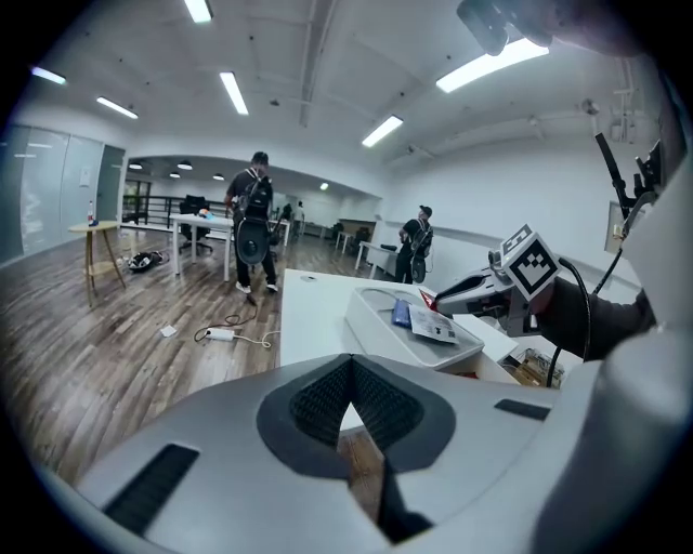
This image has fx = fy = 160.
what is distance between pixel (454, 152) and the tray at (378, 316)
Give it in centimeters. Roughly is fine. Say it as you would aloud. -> three hundred ninety-seven centimetres
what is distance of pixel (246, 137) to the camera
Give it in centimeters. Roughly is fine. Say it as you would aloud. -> two hundred eighty-eight centimetres
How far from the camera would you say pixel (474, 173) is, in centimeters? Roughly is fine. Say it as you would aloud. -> two hundred sixteen centimetres
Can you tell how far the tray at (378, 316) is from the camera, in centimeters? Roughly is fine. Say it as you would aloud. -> twenty-eight centimetres
